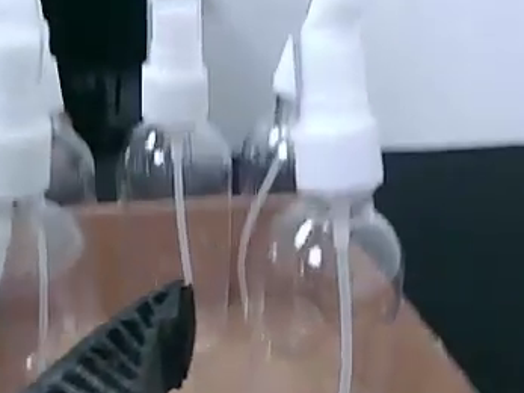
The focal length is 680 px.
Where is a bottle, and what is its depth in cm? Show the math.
Pixel: (175, 165)
Endpoints: (118, 169), (231, 169)
Apparent size = 231 − 118 = 113 px
Actual size ≈ 4.1 cm
Depth = focal length × actual size ÷ apparent size = 680 × 4.1 ÷ 113 = 24.7 cm
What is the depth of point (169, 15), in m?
0.22
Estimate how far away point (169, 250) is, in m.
0.24
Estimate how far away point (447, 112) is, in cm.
93.8
